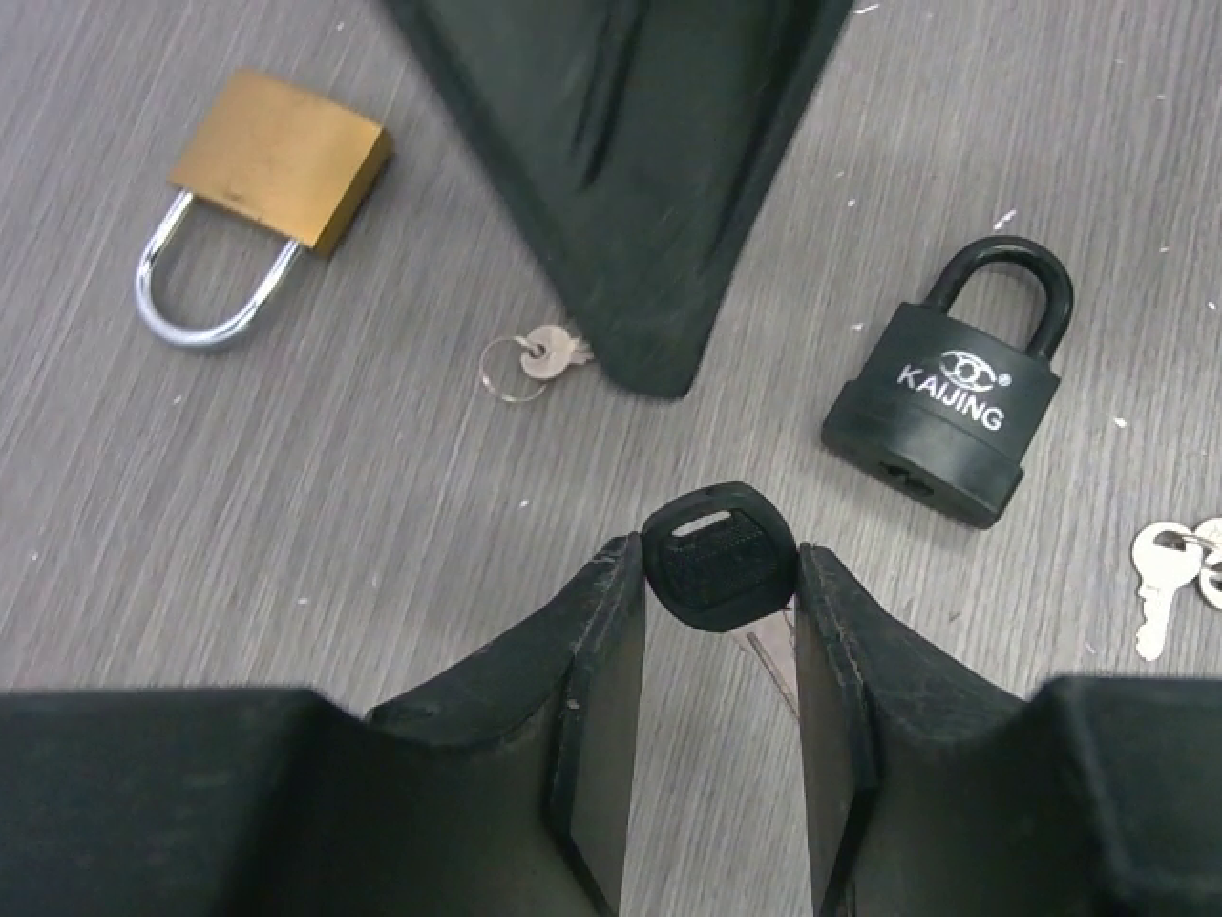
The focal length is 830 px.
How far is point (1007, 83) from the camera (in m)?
0.285
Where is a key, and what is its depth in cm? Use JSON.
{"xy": [1167, 564], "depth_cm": 24.3}
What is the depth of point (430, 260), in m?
0.289
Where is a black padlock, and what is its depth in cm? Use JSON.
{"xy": [936, 415], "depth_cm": 23.3}
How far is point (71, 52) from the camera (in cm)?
32.5
